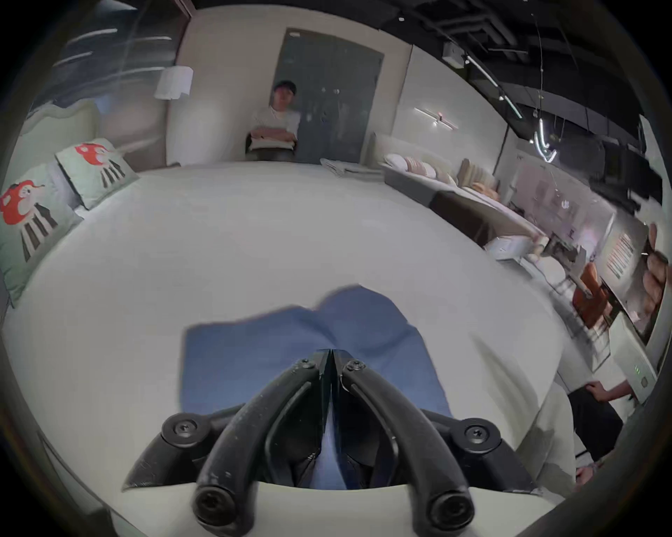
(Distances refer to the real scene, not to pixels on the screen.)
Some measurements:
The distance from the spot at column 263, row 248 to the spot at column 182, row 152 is 264.2cm.
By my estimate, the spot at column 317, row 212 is 49.1cm from the camera.
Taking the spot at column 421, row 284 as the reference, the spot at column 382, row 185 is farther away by 66.9cm.
